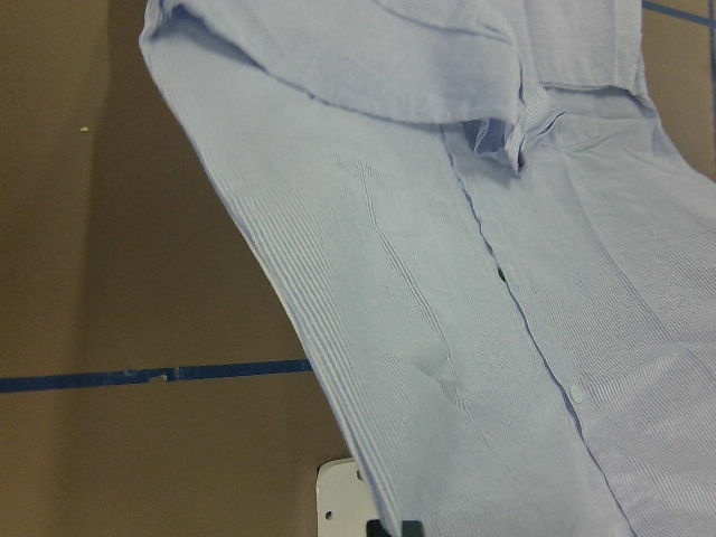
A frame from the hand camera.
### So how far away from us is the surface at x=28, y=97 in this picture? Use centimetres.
Around 38.5 cm

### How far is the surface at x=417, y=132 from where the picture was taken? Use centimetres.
Around 38.9 cm

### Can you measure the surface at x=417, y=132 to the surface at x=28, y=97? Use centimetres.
Around 29.1 cm

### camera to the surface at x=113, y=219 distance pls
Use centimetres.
Around 40.1 cm

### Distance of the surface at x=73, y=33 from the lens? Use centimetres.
Around 39.9 cm

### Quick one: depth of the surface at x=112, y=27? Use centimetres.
Around 40.8 cm

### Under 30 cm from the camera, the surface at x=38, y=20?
No

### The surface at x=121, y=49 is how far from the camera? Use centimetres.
Around 41.0 cm

